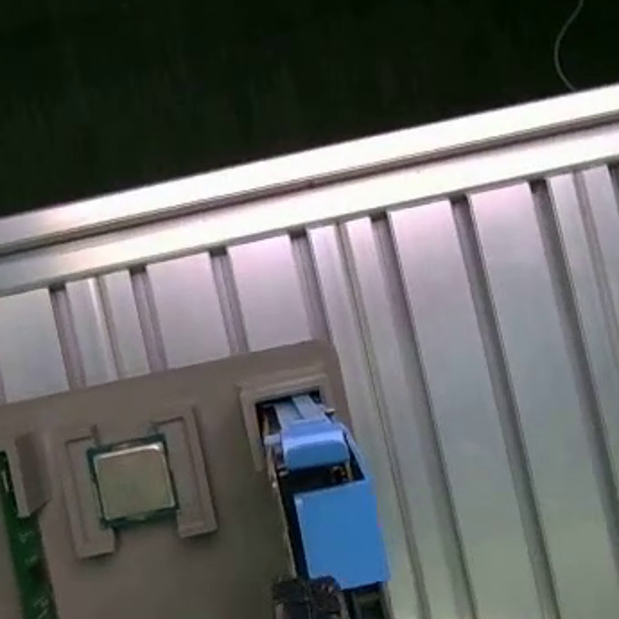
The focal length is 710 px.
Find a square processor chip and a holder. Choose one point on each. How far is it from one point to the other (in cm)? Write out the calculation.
Square processor chip: pixel (133, 479), depth ≈ 31.9 cm
Holder: pixel (200, 618), depth ≈ 33.0 cm
Gap across the image ≈ 7.3 cm
Depth gap = 33.0 - 31.9 = 1.1 cm
Total distance = sqrt(gap across the image^2 + depth gap^2) = sqrt(7.3^2 + 1.1^2) = 7.4 cm
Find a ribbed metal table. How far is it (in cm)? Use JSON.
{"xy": [584, 365], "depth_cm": 34.1}
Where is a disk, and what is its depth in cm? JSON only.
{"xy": [327, 506], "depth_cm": 18.8}
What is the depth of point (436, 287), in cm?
34.2
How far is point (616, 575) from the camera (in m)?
0.338
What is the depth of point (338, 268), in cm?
34.2
